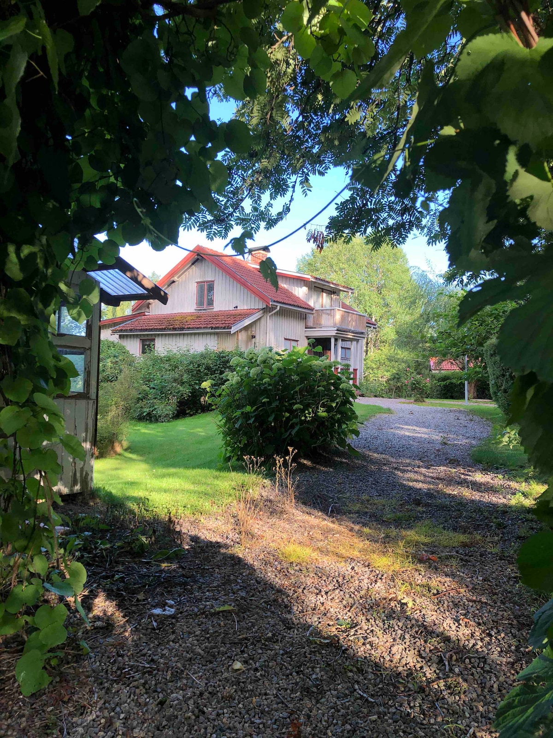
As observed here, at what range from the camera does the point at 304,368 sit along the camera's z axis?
22.4ft

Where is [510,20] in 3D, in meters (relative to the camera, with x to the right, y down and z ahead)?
(0.17, -0.26, 0.35)

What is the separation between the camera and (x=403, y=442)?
31.0 ft

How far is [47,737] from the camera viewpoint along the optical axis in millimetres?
1630

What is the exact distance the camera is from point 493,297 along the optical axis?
35cm

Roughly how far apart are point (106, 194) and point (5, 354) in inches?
22.8

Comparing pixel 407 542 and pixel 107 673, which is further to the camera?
pixel 407 542

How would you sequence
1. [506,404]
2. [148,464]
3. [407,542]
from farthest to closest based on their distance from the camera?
[148,464]
[506,404]
[407,542]

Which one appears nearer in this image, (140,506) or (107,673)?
(107,673)

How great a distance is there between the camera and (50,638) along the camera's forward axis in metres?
1.40

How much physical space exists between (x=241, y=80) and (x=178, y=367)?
14.7 meters

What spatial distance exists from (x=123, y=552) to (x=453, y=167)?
3372mm

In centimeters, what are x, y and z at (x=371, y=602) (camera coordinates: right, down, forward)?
(56, 137, 277)

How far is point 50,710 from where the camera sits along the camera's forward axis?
1754 millimetres

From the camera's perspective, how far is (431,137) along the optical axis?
0.41 m

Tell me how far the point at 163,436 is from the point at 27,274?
1080 cm

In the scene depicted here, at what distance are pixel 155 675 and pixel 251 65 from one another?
239 cm

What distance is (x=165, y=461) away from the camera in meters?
8.66

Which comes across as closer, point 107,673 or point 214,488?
point 107,673

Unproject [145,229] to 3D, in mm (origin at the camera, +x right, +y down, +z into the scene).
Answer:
(-439, -467, 1585)

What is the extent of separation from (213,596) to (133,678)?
0.81 meters

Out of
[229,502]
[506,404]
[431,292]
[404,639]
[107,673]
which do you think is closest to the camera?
[107,673]

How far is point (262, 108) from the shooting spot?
3.97m
